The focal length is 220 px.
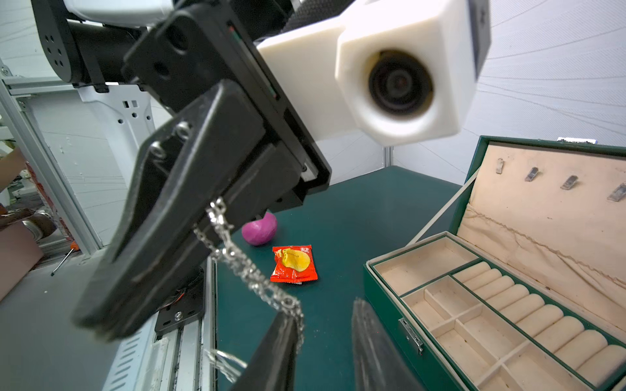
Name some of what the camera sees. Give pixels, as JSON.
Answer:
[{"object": "jewelry chain", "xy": [247, 271]}]

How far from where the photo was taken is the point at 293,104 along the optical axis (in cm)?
10.2

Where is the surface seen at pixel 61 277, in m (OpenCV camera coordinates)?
(-0.583, 0.181, 0.501)

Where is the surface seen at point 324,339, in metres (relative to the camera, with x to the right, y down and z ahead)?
(0.012, 0.194, 0.311)

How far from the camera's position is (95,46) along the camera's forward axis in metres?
0.253

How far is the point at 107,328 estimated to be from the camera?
0.065m

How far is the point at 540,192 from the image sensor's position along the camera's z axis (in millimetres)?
294

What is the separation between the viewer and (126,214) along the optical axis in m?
0.083

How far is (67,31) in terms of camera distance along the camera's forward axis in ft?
0.781

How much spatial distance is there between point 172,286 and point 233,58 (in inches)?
3.11

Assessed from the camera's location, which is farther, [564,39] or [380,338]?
[564,39]

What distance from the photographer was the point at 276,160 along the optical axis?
0.285 ft

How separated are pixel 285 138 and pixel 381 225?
507 mm

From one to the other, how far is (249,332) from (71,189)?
0.600 m

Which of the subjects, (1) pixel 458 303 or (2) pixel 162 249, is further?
(1) pixel 458 303

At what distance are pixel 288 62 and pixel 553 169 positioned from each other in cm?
37.0

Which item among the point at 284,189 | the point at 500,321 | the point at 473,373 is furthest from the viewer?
the point at 500,321

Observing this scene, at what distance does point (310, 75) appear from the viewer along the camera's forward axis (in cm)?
9.2
